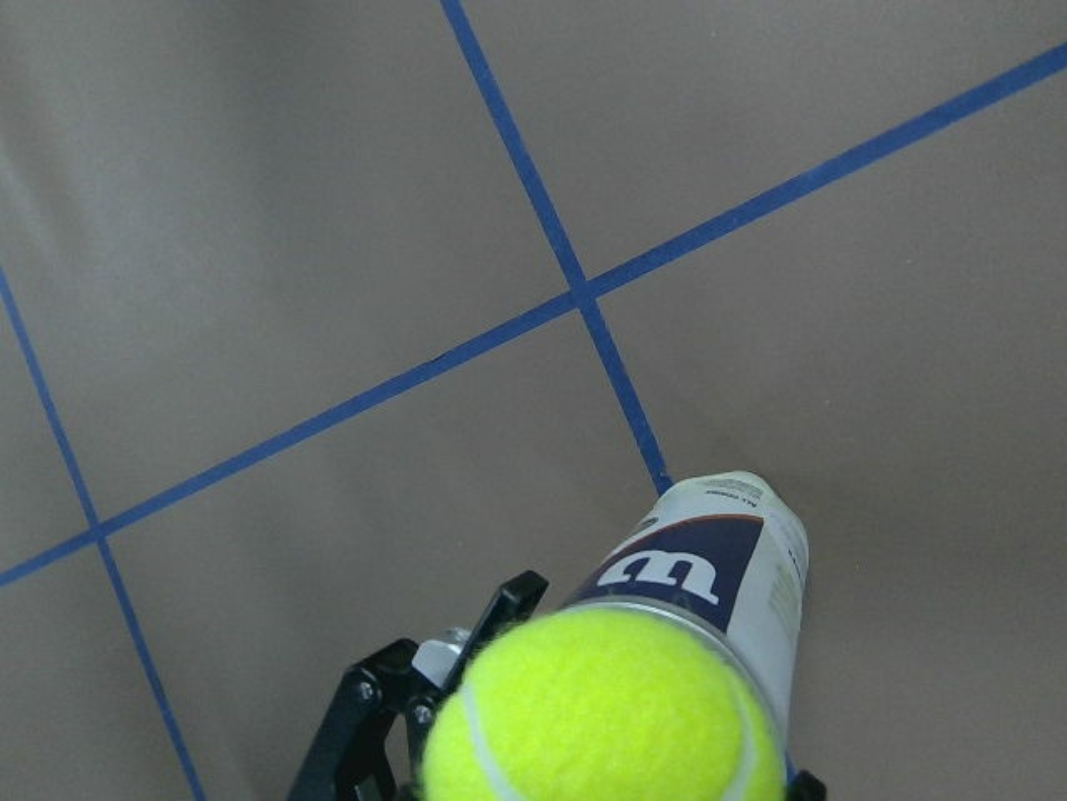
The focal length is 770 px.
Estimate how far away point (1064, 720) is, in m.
0.34
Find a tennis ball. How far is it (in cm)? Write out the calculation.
Position in the image: (594, 701)
Opposite edges: (445, 704), (757, 704)
Size in pixels = 757 − 445 = 312 px
Physical size ≈ 6.0 cm
Distance from the camera = focal length × physical size / size in pixels = 770 × 6.0 / 312 = 14.8 cm
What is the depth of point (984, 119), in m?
0.33
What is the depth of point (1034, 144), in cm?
32.9
